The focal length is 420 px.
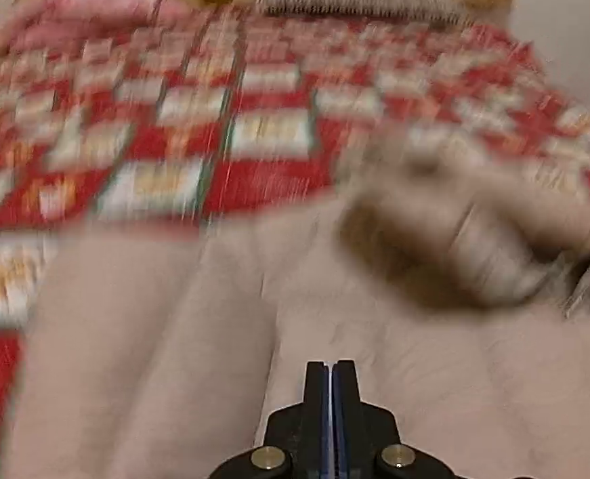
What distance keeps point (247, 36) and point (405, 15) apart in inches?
22.49

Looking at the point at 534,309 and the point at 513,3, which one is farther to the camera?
the point at 513,3

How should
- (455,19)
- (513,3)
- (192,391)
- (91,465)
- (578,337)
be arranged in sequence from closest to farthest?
(91,465)
(192,391)
(578,337)
(455,19)
(513,3)

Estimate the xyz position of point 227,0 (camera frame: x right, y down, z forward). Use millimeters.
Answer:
(-251, -858, 1310)

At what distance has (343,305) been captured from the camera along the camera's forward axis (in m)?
0.179

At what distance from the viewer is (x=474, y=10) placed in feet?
4.609

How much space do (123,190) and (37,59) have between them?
29.95 inches

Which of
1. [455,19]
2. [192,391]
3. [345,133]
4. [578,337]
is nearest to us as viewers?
[192,391]

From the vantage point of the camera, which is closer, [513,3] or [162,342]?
[162,342]

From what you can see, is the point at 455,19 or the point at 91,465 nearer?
the point at 91,465

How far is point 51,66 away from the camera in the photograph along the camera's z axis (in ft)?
2.189

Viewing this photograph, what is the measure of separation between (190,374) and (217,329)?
0.078ft

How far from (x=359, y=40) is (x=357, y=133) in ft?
1.777

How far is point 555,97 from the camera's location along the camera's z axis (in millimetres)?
597

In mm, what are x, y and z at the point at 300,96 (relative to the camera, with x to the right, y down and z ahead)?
(5, -161, 451)

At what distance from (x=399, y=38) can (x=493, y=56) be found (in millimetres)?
229

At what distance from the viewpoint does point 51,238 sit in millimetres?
235

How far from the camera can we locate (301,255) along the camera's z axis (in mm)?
207

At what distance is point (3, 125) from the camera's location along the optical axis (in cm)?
42.3

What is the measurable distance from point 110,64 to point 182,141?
1.323 feet

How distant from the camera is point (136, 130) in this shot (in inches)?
14.56

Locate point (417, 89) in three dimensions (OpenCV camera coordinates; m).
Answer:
(0.160, -0.203, 0.516)

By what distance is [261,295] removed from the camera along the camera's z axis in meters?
0.181
